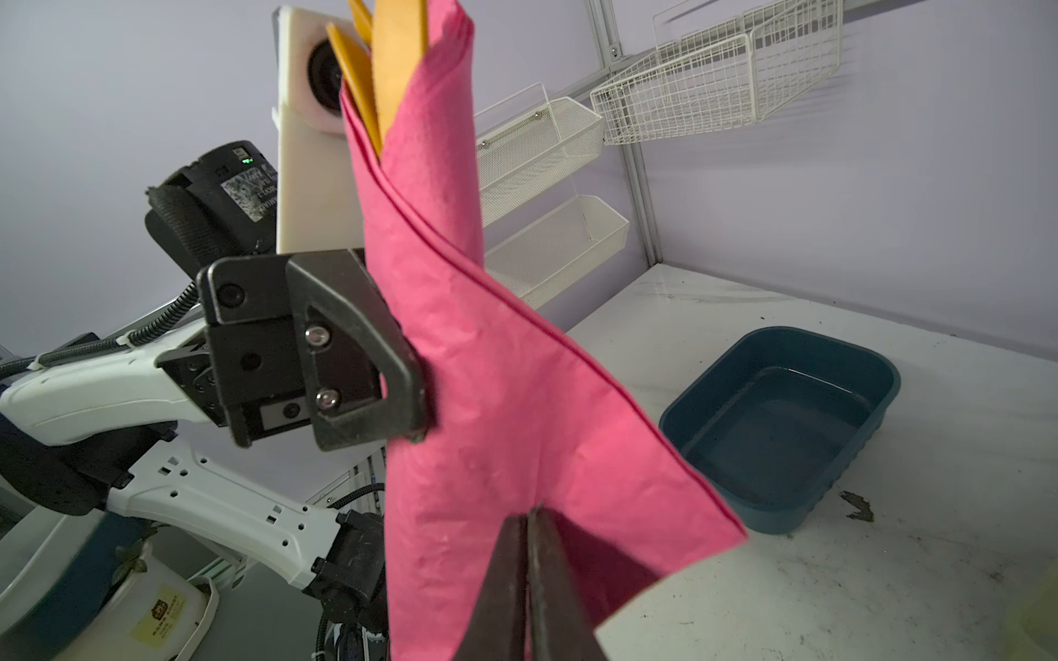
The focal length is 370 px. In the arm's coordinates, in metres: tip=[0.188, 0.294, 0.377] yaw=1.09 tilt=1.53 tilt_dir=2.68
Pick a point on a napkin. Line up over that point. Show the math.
Napkin: at (503, 401)
Going straight down, the gripper lands at: (518, 531)
Offset right in the picture ≈ 0.010 m (measured parallel to the ground, though from here the point appears left of the landing spot)
Offset up in the picture ≈ 0.006 m
Picture right, in the arm's axes = (cos(yaw), sin(yaw)) = (cos(1.09), sin(1.09)) = (0.462, 0.887)
Picture up, in the arm's axes = (-sin(yaw), cos(yaw)) = (-0.887, 0.462)
Move = offset right · picture right + offset up · picture up = 0.010 · (0.462, 0.887) + 0.006 · (-0.887, 0.462) = (-0.001, 0.012) m
Target = tip + move = (0.188, 0.294) + (-0.001, 0.012) = (0.187, 0.306) m
Distance to move = √((-0.001)² + 0.012²) = 0.012 m
Lined up before moving (within 0.02 m)? 0.012 < 0.02, so yes
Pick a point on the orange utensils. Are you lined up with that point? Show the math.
Orange utensils: at (394, 57)
Going straight down, the gripper lands at: (518, 531)
Offset right in the picture ≈ 0.013 m (measured parallel to the ground, though from here the point appears left of the landing spot)
Offset up in the picture ≈ 0.033 m
Picture right, in the arm's axes = (cos(yaw), sin(yaw)) = (cos(1.09), sin(1.09)) = (0.462, 0.887)
Picture up, in the arm's axes = (-sin(yaw), cos(yaw)) = (-0.887, 0.462)
Move = offset right · picture right + offset up · picture up = 0.013 · (0.462, 0.887) + 0.033 · (-0.887, 0.462) = (-0.023, 0.027) m
Target = tip + move = (0.188, 0.294) + (-0.023, 0.027) = (0.165, 0.321) m
Distance to move = √((-0.023)² + 0.027²) = 0.035 m
Lined up (within 0.02 m)? 0.035 ≥ 0.02, so no
